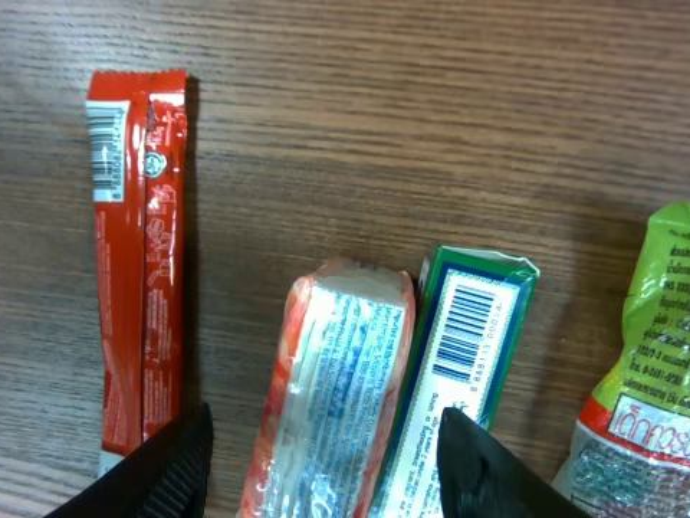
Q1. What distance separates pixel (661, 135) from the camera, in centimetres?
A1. It's about 14.0 cm away.

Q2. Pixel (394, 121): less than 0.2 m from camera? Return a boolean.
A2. True

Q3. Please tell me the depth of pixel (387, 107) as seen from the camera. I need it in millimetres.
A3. Estimated at 144 mm.

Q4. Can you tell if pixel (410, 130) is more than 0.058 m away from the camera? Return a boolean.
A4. True

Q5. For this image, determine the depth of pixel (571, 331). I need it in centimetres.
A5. Close to 14.8 cm.

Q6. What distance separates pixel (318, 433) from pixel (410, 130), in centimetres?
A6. I'd say 9.3 cm.

